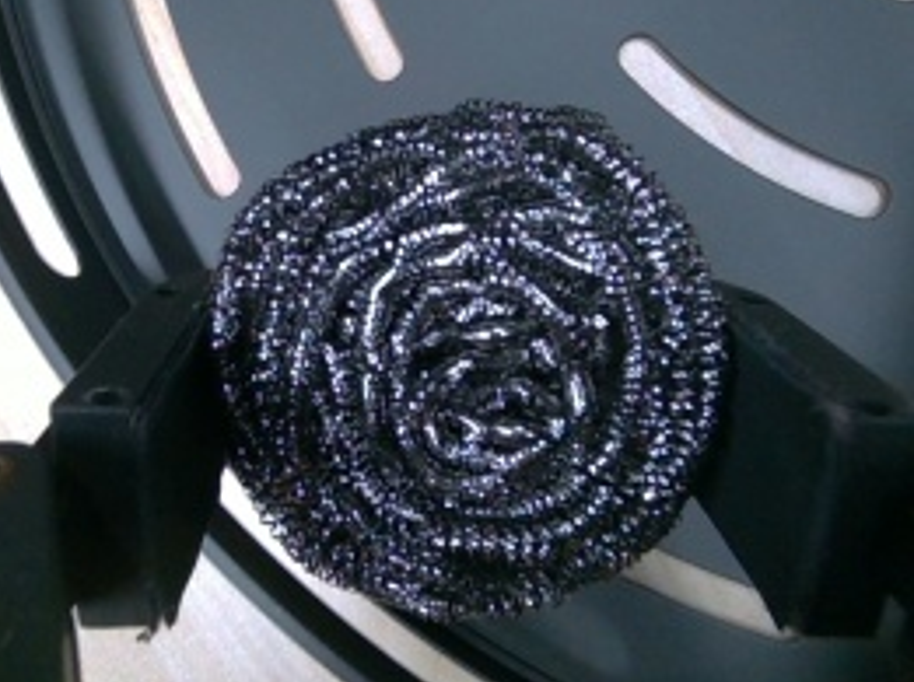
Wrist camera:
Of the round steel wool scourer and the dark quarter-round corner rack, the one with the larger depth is the dark quarter-round corner rack.
